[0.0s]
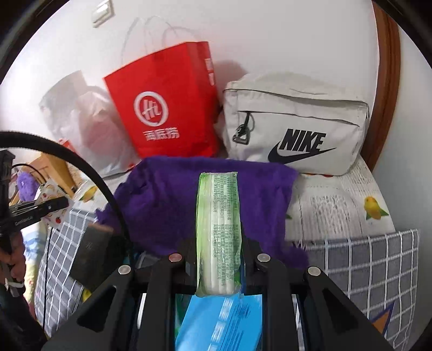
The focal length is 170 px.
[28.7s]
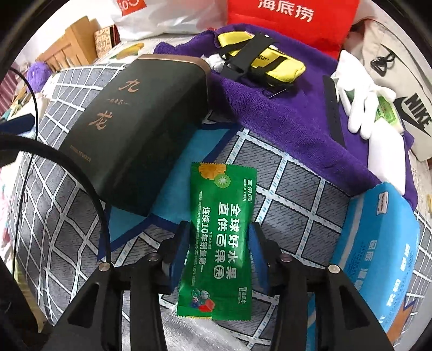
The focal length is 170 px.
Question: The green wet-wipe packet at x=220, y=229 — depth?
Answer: 11.9 cm

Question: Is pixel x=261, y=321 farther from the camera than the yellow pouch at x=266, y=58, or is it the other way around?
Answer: the yellow pouch at x=266, y=58

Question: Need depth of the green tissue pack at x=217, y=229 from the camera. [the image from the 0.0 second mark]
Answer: 8.4 cm

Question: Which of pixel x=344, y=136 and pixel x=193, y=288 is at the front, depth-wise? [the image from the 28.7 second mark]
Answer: pixel x=193, y=288

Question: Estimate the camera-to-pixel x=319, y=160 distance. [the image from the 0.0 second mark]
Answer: 29.2 cm

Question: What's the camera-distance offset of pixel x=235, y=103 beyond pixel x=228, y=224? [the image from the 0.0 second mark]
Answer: 21.5 cm

